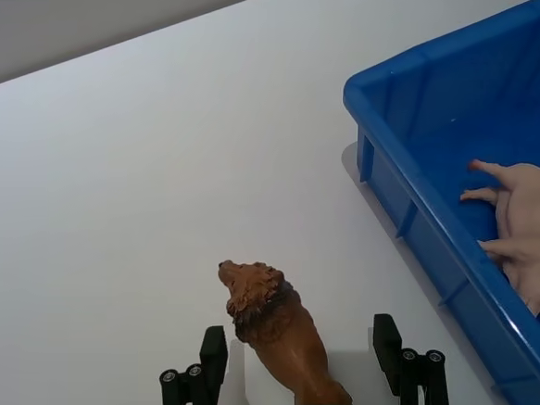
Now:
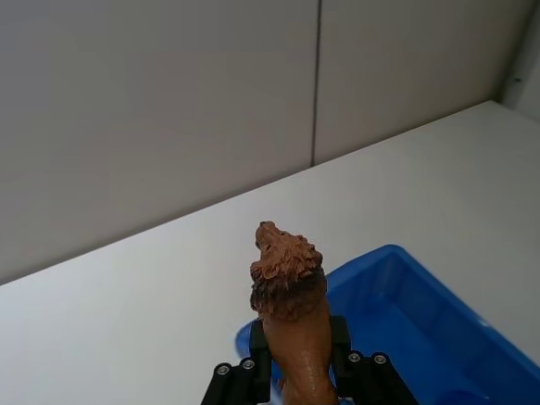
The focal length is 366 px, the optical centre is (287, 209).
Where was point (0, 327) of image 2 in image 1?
[69, 95]
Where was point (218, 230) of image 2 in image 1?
[314, 6]
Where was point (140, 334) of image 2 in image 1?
[217, 111]
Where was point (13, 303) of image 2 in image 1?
[80, 73]
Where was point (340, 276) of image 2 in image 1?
[509, 17]
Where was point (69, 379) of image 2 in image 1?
[139, 149]
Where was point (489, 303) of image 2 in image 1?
out of view
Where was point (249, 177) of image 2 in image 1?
out of view
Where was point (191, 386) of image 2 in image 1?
[276, 168]
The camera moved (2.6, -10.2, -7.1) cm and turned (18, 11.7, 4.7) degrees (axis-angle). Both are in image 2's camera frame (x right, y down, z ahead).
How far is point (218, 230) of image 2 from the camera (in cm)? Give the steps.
Match in image 1: (314, 6)
Lens distortion: small
Without the rotation = (314, 6) rotated by (-18, -11.7, -4.7) degrees = (229, 138)
Disparity in y = 138 - 230 = -92 px
Pixels from centre = 138 - 209 = -71 px
Depth = (focal length * move down - pixels from centre * move ahead) / disparity = (366 * (-10.2) - (-71) * (-7.1)) / (-92) = (-3733.2 - 504.1) / (-92) = -4237.3 / (-92) = 46.1 cm
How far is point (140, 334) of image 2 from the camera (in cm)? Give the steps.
Match in image 1: (217, 111)
Lens distortion: small
Without the rotation = (217, 111) rotated by (-18, -11.7, -4.7) degrees = (135, 235)
Disparity in y = 235 - 334 = -99 px
Pixels from centre = 235 - 209 = 26 px
Depth = (focal length * move down - pixels from centre * move ahead) / disparity = (366 * (-10.2) - 26 * (-7.1)) / (-99) = (-3733.2 - (-184.6)) / (-99) = -3548.6 / (-99) = 35.8 cm
